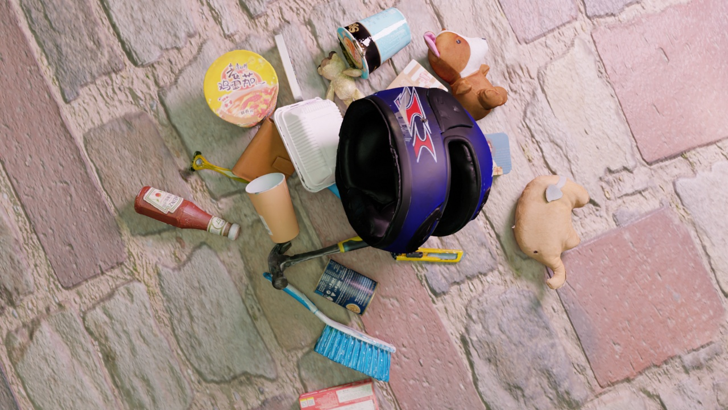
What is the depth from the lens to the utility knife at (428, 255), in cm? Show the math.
Edges: (393, 254), (462, 257)
Actual span across the view ≈ 14.1 cm
Apparent span = √((462 - 393)² + (257 - 254)²) = 69 px
Focal length ≈ 520 px
Distance from the camera = focal length · actual span / apparent span = 520 · 14.1 / 69 = 106.3 cm
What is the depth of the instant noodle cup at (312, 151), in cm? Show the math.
Edges: (297, 102), (333, 184)
Actual span across the view ≈ 17.2 cm
Apparent span = √((333 - 297)² + (184 - 102)²) = 90 px
Distance from the camera = focal length · actual span / apparent span = 520 · 17.2 / 90 = 99.4 cm
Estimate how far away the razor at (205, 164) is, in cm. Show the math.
Edges: (189, 167), (249, 181)
Actual span across the view ≈ 12.4 cm
Apparent span = √((249 - 189)² + (181 - 167)²) = 62 px
Distance from the camera = focal length · actual span / apparent span = 520 · 12.4 / 62 = 104.0 cm
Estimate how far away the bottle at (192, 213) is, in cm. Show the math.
Edges: (135, 197), (239, 234)
Actual span across the view ≈ 21.8 cm
Apparent span = √((239 - 135)² + (234 - 197)²) = 110 px
Distance from the camera = focal length · actual span / apparent span = 520 · 21.8 / 110 = 103.1 cm
